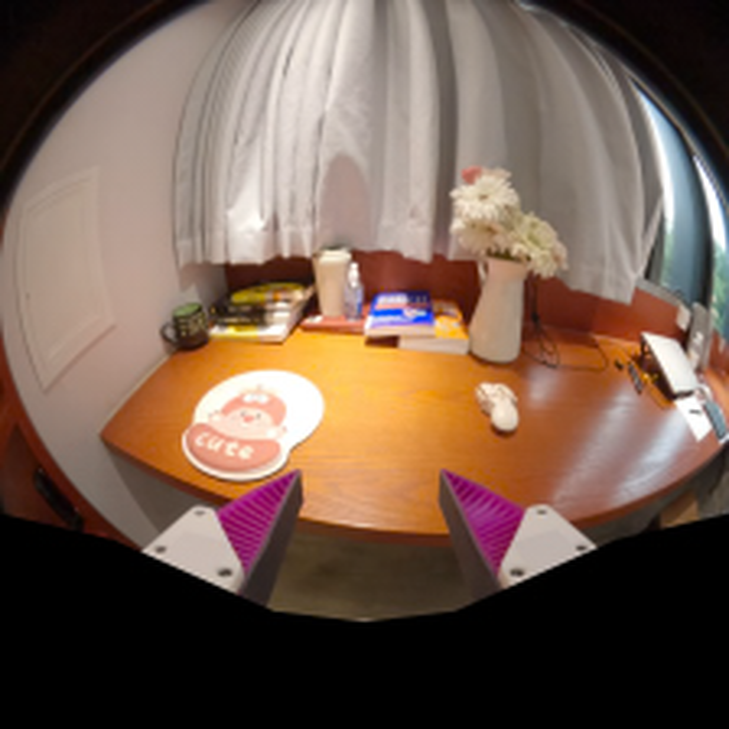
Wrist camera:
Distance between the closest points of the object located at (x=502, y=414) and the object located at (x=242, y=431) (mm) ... 260
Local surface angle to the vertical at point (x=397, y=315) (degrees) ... 84
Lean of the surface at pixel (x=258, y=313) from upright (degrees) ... 35
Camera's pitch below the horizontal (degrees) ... 34
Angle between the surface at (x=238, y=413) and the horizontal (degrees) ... 2
